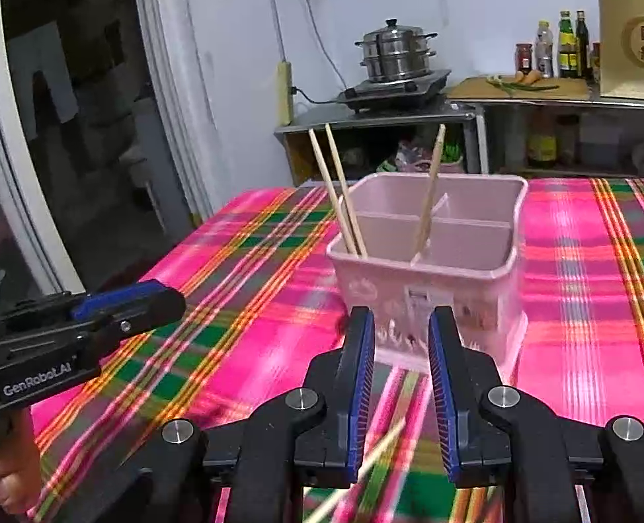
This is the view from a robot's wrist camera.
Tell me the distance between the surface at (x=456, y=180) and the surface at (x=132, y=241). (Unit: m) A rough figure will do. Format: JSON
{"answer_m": 2.8}
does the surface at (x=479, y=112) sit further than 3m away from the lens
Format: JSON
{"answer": false}
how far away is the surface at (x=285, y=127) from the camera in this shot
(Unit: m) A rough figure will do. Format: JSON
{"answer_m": 1.4}
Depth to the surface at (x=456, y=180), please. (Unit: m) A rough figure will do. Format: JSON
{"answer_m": 0.3}
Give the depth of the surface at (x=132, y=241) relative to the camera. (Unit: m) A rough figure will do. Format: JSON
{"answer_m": 2.7}
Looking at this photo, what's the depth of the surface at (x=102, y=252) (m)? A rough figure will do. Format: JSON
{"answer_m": 2.7}
